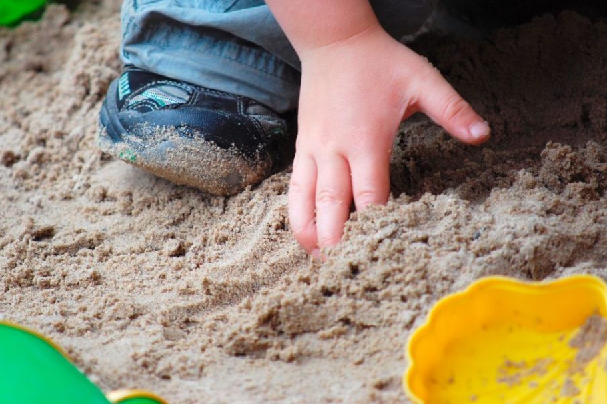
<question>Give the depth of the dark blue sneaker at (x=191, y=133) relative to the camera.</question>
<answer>Looking through the camera, the dark blue sneaker at (x=191, y=133) is about 58.0 cm away.</answer>
